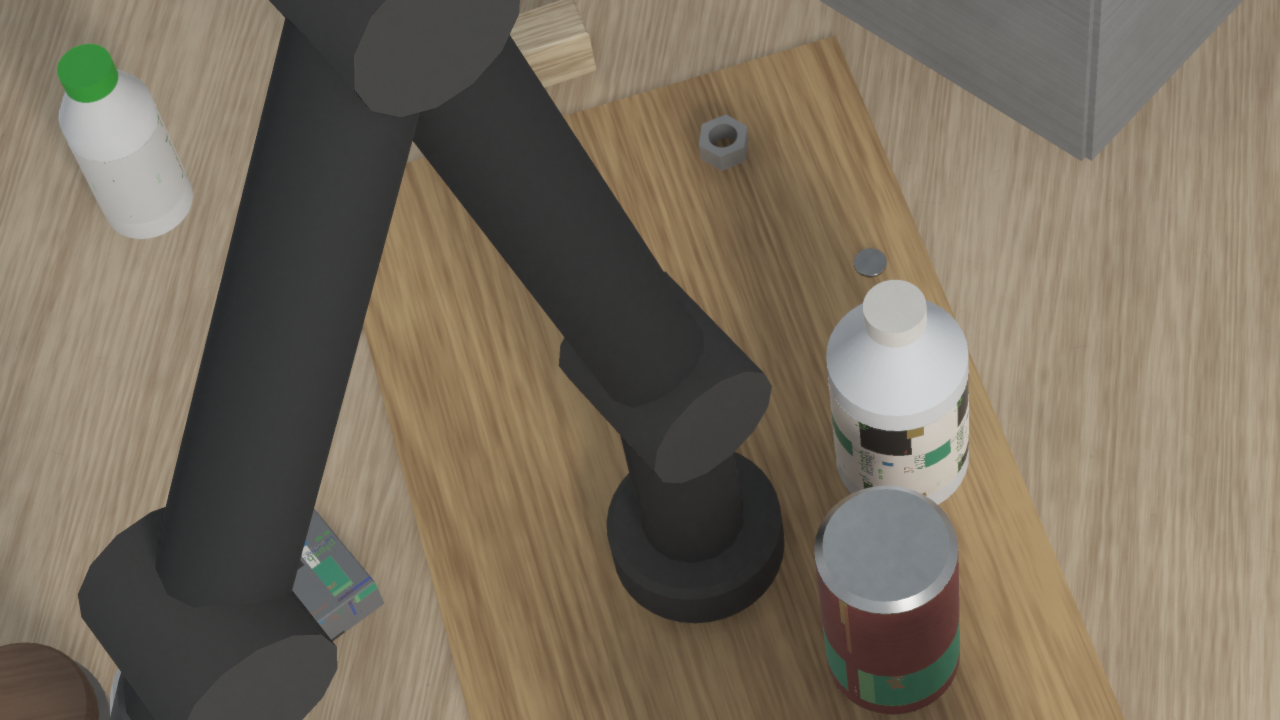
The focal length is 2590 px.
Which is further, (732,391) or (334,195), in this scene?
(732,391)

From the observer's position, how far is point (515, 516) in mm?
1359

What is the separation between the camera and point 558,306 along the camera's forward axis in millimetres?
1061

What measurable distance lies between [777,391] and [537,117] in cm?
45.5

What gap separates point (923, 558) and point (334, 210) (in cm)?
40.9

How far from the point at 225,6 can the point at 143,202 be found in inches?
6.71

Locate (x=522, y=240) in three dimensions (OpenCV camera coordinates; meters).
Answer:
(-0.045, -0.046, 1.005)

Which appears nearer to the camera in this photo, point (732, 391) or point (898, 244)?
point (732, 391)

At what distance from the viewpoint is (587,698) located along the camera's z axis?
130.0 cm

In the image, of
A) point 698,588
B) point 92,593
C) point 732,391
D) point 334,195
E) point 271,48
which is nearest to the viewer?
point 334,195

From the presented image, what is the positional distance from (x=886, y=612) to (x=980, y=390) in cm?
22.5

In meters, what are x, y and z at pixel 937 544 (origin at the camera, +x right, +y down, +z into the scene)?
(0.136, 0.084, 1.187)

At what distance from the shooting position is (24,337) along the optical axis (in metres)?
1.456

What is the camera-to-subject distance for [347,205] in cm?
88.0

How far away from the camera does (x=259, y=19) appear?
1.558m

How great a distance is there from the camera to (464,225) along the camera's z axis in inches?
57.48

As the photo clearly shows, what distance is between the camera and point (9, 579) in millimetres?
1376
